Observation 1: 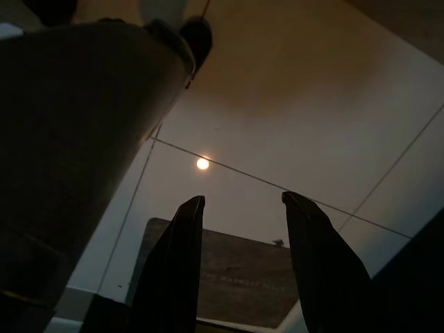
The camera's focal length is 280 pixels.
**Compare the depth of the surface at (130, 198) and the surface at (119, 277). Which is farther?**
The surface at (119, 277)

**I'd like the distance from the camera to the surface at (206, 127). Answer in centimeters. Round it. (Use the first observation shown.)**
63 centimetres

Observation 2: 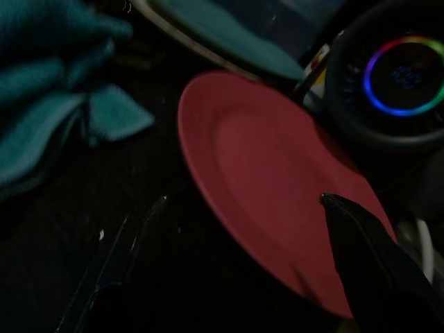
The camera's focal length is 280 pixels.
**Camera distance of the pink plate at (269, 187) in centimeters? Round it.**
20 centimetres

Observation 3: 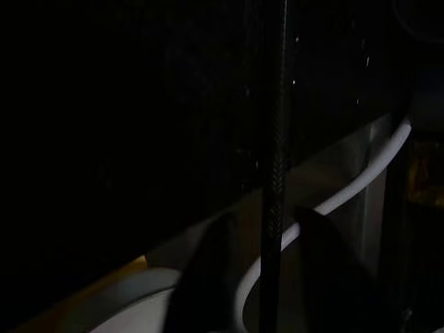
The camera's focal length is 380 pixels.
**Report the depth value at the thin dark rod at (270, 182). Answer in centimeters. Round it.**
10 centimetres

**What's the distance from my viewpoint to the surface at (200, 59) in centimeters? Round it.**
11 centimetres

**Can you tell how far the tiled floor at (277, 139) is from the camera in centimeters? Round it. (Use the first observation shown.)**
65 centimetres

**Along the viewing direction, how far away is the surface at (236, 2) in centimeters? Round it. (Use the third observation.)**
11 centimetres

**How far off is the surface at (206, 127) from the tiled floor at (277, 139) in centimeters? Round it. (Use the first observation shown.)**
17 centimetres

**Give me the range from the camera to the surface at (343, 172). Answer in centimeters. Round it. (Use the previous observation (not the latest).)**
25 centimetres

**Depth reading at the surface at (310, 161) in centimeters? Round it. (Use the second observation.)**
26 centimetres

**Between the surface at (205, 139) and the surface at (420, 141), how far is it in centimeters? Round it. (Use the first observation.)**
51 centimetres

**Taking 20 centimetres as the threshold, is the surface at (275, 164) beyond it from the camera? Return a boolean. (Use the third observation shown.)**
False

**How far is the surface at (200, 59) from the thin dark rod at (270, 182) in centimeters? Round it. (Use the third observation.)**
4 centimetres

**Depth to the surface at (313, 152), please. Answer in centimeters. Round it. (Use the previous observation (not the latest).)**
26 centimetres

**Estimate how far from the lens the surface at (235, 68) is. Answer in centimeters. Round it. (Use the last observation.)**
11 centimetres

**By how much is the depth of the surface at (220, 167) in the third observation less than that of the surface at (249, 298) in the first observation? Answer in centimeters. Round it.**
79 centimetres

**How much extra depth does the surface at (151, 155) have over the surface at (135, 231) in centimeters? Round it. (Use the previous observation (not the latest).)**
9 centimetres

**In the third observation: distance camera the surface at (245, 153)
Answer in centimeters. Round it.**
11 centimetres

